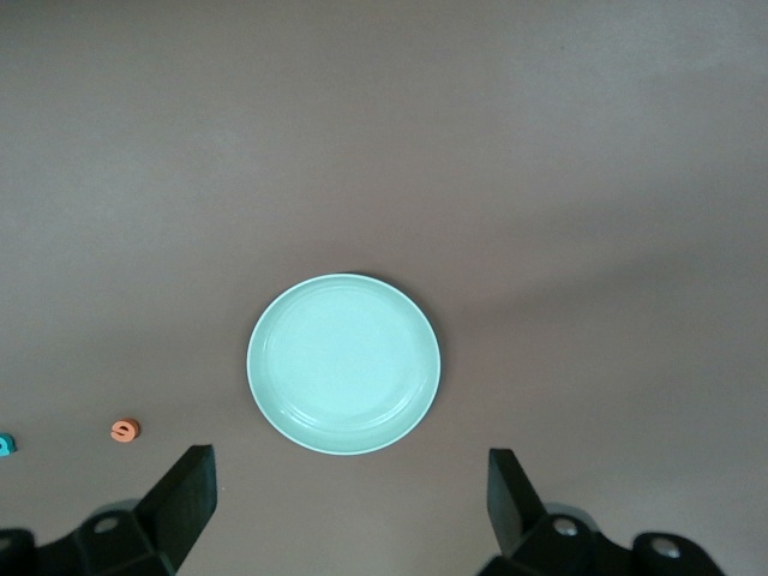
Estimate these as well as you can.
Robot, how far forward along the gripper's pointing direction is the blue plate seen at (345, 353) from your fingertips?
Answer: 328mm
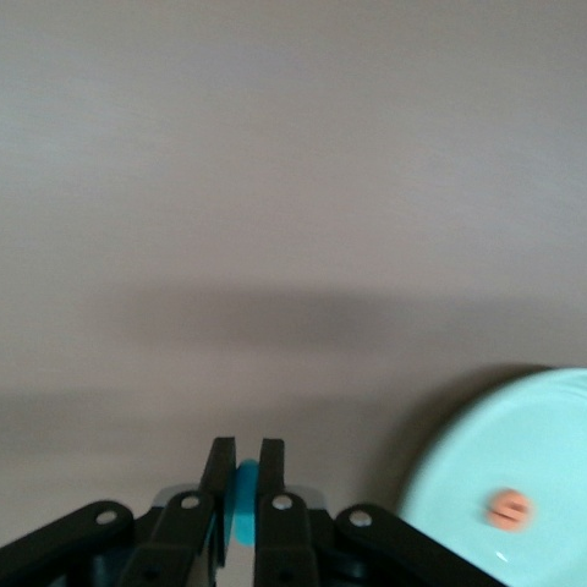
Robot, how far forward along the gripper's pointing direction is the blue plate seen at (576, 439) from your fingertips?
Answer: 125mm
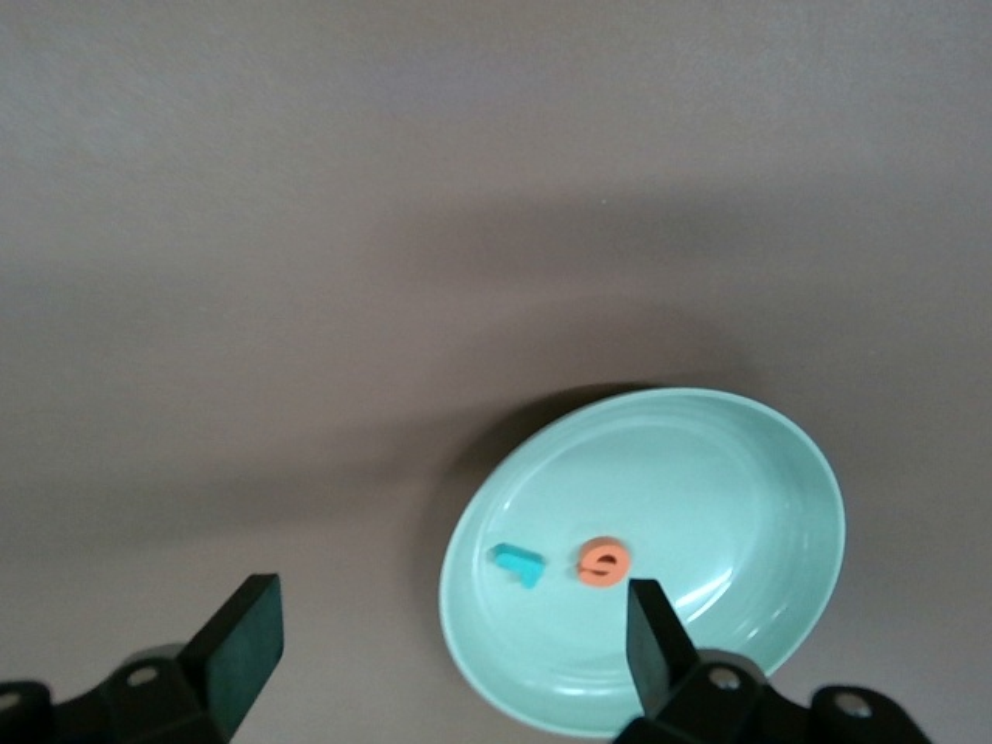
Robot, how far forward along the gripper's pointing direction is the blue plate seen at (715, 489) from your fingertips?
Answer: 130mm
